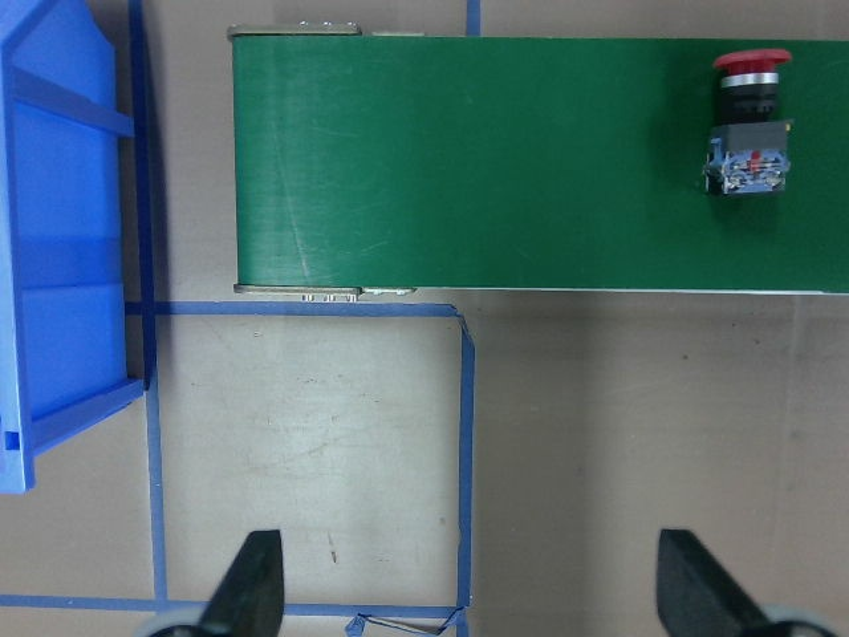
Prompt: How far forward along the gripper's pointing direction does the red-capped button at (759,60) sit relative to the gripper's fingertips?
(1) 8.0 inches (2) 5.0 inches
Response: (1)

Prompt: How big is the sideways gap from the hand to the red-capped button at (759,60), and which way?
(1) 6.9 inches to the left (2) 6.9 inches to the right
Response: (2)

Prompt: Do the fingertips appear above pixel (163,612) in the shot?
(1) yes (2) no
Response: (1)

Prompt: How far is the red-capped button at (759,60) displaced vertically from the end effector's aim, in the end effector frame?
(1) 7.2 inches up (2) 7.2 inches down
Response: (1)

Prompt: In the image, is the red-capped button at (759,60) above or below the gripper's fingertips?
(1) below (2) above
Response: (2)

